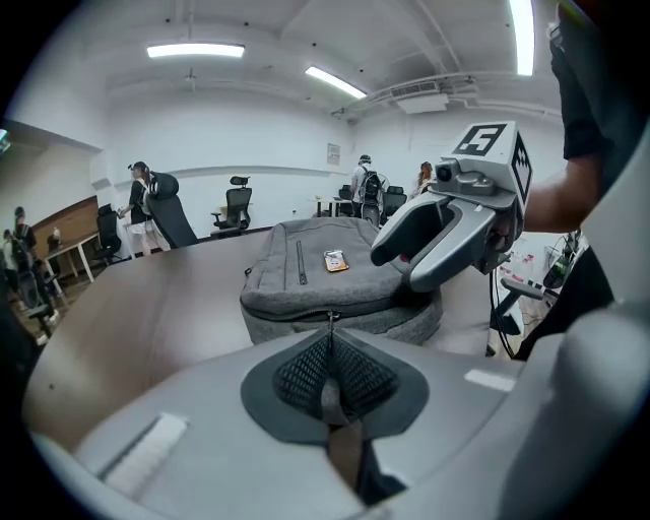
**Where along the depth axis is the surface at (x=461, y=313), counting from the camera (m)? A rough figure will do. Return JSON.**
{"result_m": 0.2}

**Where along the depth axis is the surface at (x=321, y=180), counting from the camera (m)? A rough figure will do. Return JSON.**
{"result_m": 3.8}

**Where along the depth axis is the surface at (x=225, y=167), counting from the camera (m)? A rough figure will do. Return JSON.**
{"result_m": 2.4}

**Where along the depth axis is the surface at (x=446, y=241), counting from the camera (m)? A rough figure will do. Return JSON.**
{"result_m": 0.1}

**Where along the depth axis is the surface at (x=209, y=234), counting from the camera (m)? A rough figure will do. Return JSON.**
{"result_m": 2.6}

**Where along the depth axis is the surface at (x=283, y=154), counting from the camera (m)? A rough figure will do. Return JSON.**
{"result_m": 2.9}

